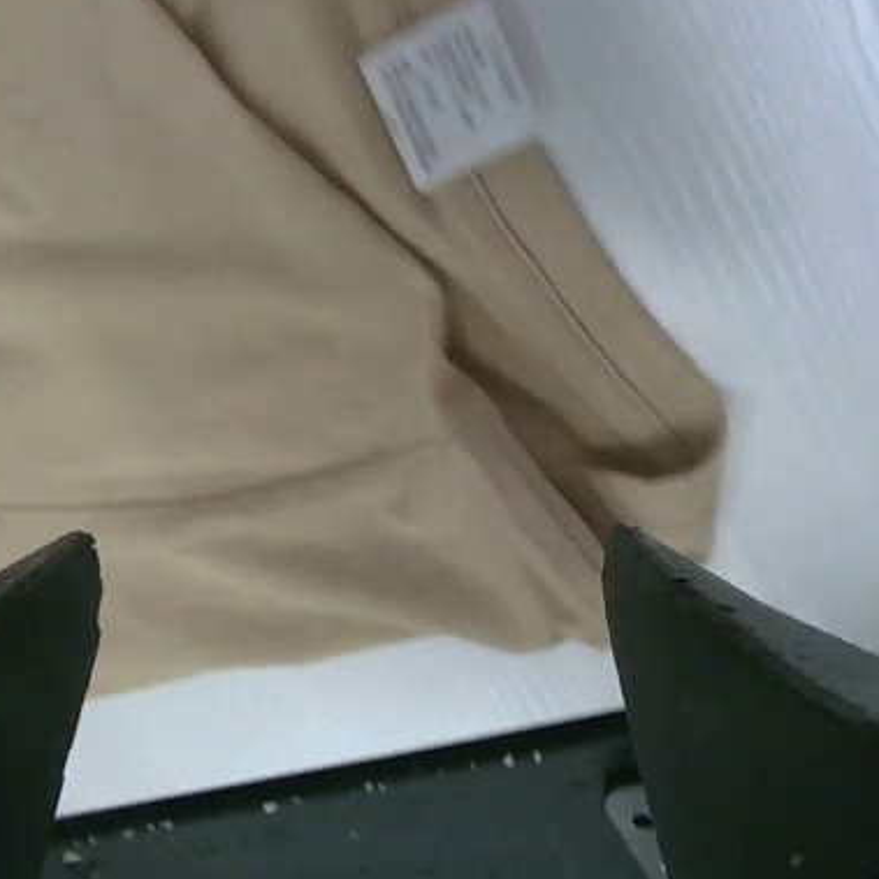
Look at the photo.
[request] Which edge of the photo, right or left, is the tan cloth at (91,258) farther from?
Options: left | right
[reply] right
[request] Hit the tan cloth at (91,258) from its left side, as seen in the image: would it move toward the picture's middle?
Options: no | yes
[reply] yes
